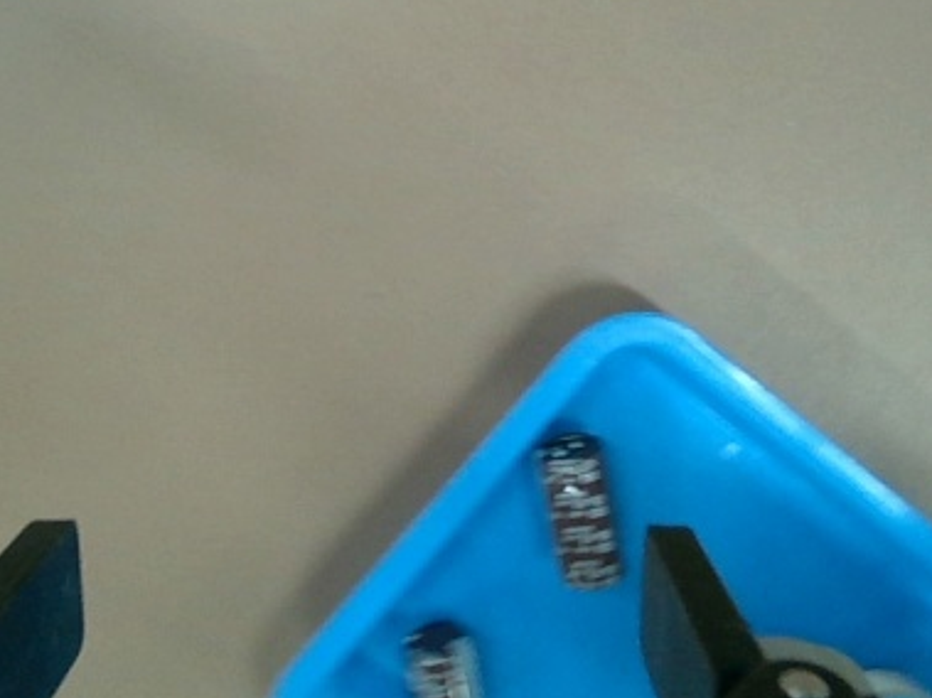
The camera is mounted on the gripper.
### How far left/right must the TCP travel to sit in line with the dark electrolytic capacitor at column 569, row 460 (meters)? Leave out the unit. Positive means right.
0.072

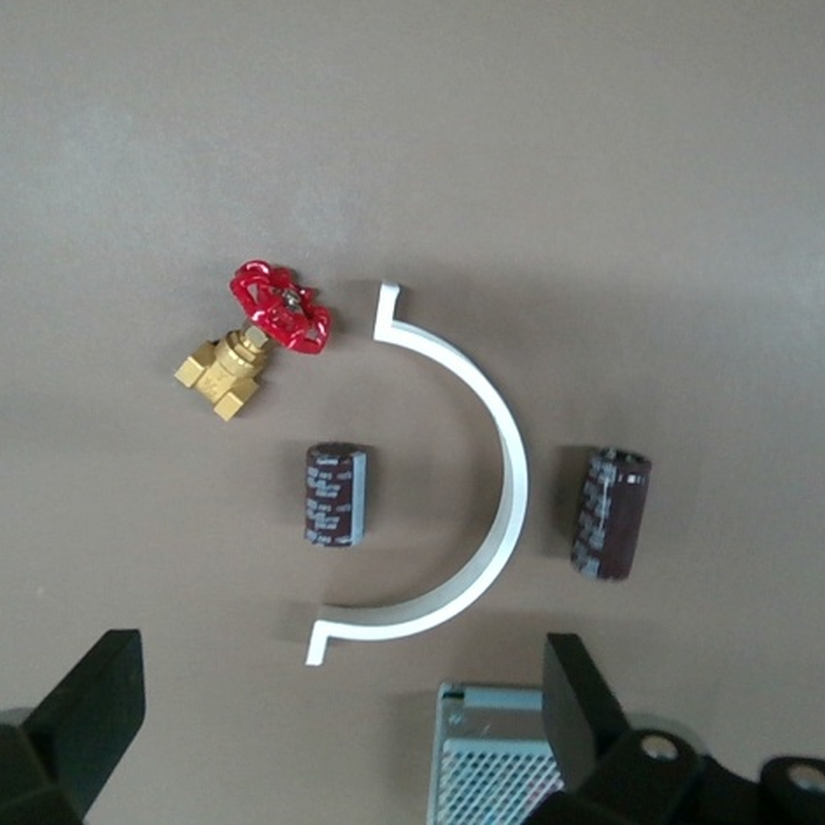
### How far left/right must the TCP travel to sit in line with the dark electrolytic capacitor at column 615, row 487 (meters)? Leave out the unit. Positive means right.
0.121

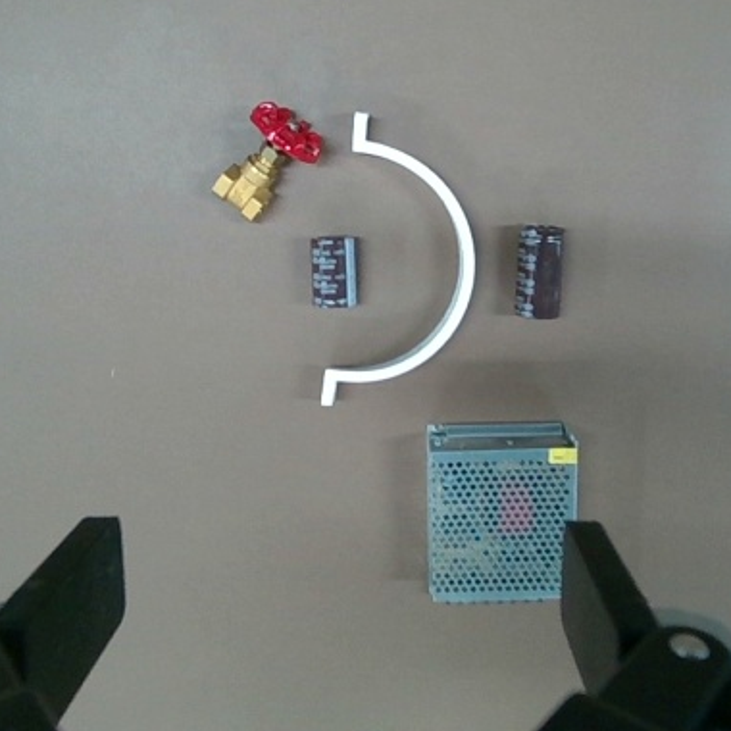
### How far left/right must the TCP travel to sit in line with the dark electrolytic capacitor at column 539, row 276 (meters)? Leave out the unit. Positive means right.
0.109

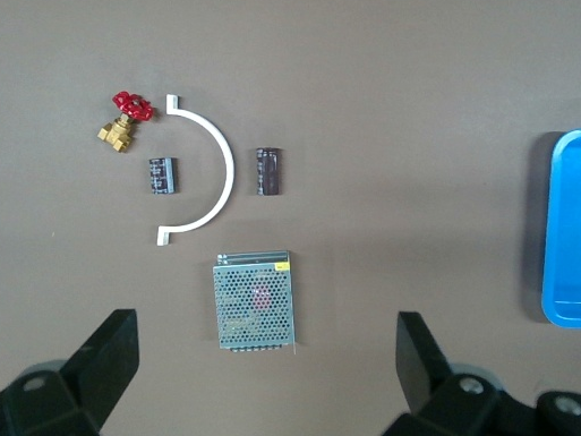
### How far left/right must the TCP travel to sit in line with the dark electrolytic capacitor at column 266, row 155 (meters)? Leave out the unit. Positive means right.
-0.026

